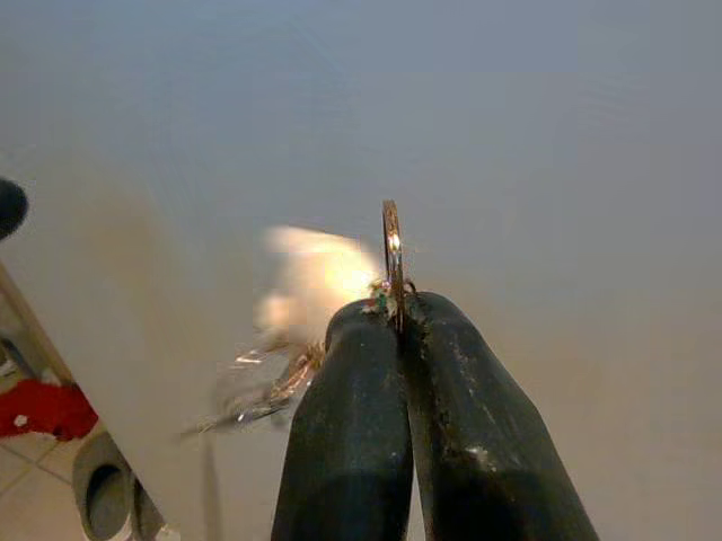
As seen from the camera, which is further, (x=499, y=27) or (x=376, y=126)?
(x=376, y=126)

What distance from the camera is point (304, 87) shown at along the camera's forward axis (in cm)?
17.9

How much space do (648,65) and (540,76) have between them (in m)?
0.03

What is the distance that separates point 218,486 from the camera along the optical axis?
1.437 ft

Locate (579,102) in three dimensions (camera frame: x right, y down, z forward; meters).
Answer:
(0.067, -0.051, 0.138)

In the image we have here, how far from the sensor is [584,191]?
151 mm

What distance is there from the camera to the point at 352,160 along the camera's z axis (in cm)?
18.6

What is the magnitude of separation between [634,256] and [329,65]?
0.13 meters

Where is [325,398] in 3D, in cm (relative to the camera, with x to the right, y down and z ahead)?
(-0.5, 1.8, 6.3)

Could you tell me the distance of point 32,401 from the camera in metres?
0.91

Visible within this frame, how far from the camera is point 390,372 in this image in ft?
0.22

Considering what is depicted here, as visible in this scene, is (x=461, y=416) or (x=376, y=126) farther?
(x=376, y=126)

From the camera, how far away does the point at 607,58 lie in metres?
0.13

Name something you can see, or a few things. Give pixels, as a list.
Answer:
- pale fluffy tuft (315, 276)
- thin round ring (393, 253)

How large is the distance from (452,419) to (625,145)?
0.391ft

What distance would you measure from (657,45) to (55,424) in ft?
3.58

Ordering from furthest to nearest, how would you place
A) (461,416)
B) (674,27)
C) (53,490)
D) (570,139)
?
(53,490)
(570,139)
(674,27)
(461,416)

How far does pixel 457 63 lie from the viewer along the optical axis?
14.8 centimetres
